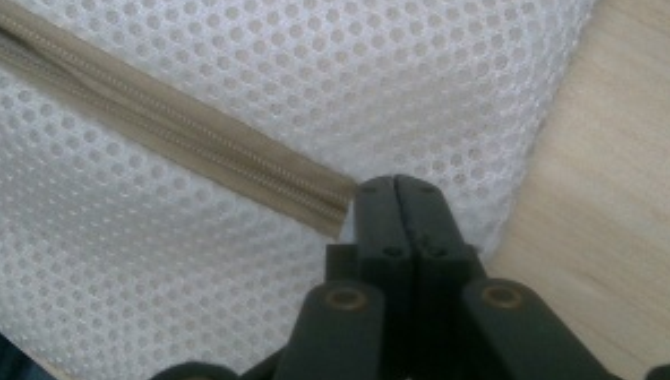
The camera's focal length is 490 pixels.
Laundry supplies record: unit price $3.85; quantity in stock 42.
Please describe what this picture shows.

A black robotic gripper is positioned over a white mesh fabric item with a brownish zip, which lies on a pale wood-look surface.

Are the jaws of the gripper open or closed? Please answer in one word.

Closed

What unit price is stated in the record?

$3.85 per unit

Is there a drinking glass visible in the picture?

No, there is no drinking glass visible.

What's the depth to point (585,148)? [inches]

4.3

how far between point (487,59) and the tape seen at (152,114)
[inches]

3.1

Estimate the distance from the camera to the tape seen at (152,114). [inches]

4.7

